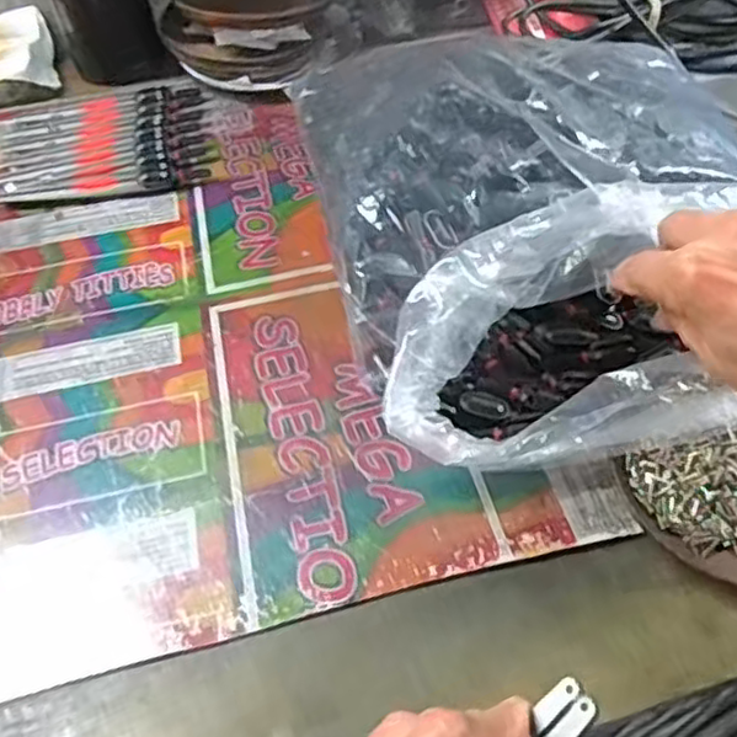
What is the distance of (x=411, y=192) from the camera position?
15.50 inches

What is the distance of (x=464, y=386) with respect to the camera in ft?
1.21

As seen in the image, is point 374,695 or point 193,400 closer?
point 374,695

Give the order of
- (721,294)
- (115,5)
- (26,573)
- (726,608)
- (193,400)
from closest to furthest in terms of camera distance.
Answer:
(721,294), (726,608), (26,573), (193,400), (115,5)

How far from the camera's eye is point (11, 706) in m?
0.30

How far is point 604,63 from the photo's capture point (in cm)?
46.1

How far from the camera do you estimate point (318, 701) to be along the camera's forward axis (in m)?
0.30

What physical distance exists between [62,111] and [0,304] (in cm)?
18.5

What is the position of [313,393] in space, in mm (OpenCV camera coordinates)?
(-27, 12, 388)

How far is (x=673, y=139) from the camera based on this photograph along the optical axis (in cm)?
41.8

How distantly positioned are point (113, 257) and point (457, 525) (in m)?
0.26

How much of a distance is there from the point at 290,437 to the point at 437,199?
13.7 cm

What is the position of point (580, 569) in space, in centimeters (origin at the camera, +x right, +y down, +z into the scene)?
(8.6, 8.1, 32.0)

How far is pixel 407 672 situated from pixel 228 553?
8.9 centimetres

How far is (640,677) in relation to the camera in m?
0.29

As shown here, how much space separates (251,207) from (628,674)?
328 mm

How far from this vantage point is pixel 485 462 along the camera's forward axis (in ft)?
1.08

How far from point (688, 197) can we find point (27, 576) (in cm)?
32.8

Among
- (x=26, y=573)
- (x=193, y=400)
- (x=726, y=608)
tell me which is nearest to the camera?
(x=726, y=608)

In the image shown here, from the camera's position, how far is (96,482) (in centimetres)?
36.3

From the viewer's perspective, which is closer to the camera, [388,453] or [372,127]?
[388,453]

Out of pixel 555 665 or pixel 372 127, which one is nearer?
pixel 555 665

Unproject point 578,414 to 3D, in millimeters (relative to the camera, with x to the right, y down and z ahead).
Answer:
(89, 19, 331)
